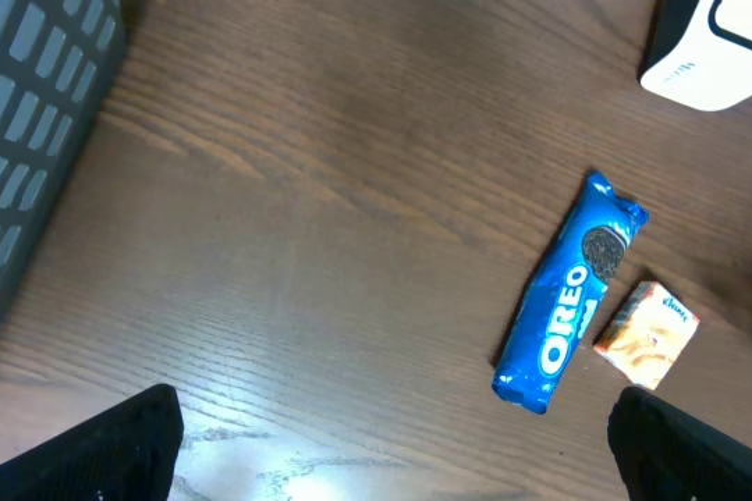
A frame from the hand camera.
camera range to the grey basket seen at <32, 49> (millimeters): 217
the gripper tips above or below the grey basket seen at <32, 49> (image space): below
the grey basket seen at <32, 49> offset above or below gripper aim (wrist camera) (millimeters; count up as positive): +65
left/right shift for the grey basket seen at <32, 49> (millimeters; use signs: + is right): -174
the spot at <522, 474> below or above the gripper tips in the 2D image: below
